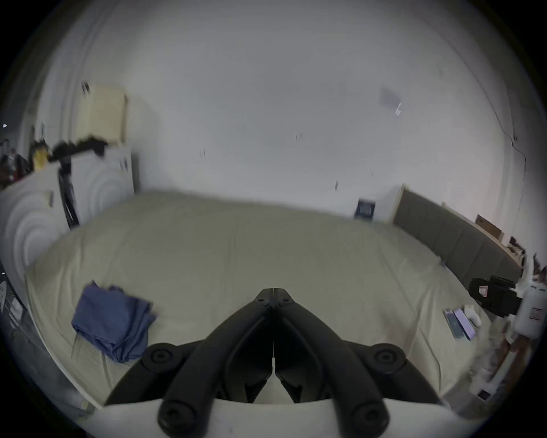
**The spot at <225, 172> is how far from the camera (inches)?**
approximately 42.0 in

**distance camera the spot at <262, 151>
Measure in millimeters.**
approximately 1014 mm

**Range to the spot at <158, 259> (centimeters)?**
approximately 43.1 cm

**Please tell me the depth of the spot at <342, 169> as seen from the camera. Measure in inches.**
approximately 41.2 in

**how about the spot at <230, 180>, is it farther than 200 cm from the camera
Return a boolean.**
false

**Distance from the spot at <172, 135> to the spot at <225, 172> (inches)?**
approximately 20.9 in

